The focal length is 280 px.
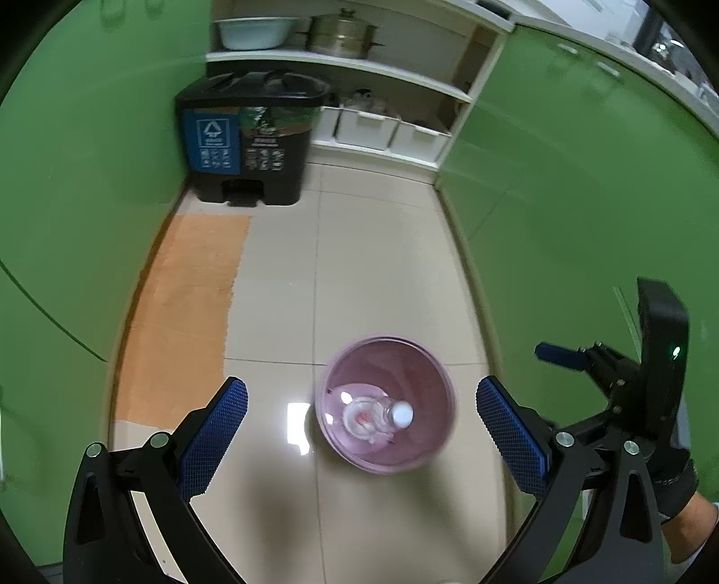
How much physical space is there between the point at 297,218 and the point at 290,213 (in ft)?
0.095

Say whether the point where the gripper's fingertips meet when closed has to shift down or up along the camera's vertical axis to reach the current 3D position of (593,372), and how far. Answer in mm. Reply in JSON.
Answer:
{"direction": "down", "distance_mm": 22}

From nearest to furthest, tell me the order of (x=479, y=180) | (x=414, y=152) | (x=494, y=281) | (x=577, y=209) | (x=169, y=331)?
(x=577, y=209), (x=169, y=331), (x=494, y=281), (x=479, y=180), (x=414, y=152)

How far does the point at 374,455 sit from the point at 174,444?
44.7 cm

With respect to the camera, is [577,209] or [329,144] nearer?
[577,209]

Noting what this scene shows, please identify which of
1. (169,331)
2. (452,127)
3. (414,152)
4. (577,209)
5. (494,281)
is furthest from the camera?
(414,152)

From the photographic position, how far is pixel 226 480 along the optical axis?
1.358ft

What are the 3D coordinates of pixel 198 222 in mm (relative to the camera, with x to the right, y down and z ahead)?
(-494, -244, 698)

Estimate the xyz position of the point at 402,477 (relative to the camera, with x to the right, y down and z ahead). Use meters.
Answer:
(0.084, 0.369, 0.499)

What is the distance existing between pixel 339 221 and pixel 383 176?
0.353 metres

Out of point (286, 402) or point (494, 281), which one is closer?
point (286, 402)

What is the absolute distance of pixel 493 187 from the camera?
0.683 metres

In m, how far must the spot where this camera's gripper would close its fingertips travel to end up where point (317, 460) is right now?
0.458

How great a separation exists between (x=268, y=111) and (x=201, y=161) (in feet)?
0.864

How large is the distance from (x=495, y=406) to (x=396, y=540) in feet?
1.847

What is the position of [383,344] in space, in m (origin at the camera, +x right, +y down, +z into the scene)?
(0.033, 0.066, 0.441)

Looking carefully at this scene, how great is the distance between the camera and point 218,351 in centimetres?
54.5

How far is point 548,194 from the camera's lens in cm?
48.5

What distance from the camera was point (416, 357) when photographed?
1.449ft

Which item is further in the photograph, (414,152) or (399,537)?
(414,152)

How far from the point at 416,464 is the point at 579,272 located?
459mm

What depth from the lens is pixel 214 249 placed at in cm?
66.7

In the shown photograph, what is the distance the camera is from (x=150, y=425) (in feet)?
1.367

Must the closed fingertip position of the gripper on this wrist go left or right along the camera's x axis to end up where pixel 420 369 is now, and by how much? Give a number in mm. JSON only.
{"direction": "right", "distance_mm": 97}

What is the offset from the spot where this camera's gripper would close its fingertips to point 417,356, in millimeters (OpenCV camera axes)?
(90, 52, 310)

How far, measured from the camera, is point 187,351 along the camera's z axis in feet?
1.714

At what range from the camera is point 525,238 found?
0.572 meters
